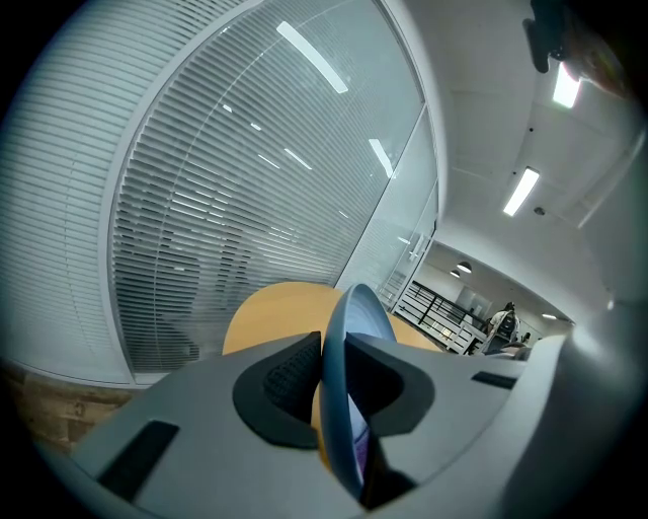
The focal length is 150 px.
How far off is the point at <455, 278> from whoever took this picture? 4.960m
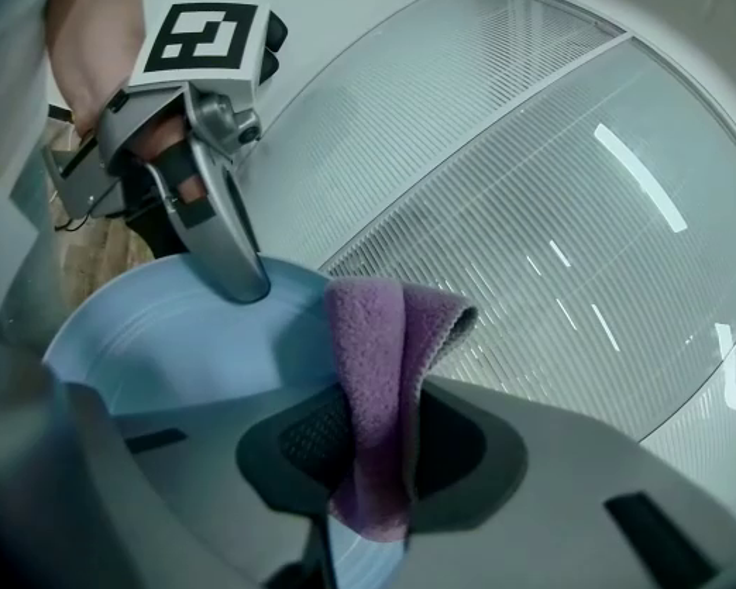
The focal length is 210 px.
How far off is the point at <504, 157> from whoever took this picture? 0.486m
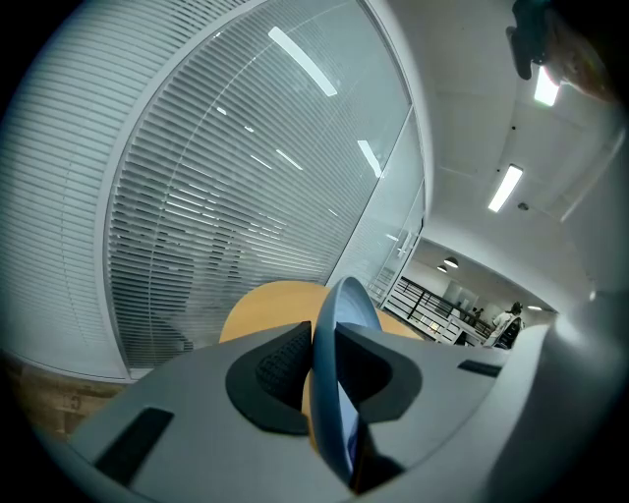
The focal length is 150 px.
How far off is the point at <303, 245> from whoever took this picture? 0.733m
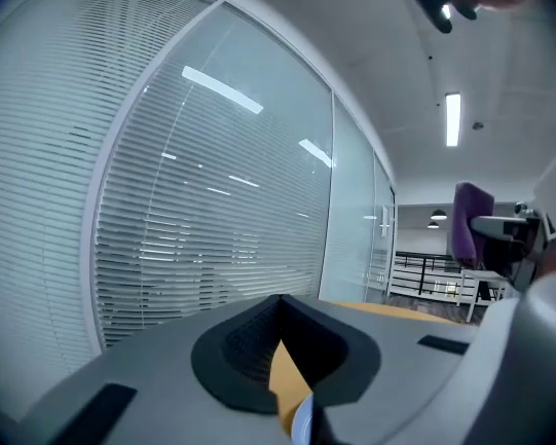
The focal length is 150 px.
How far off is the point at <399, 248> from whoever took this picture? 4.950m
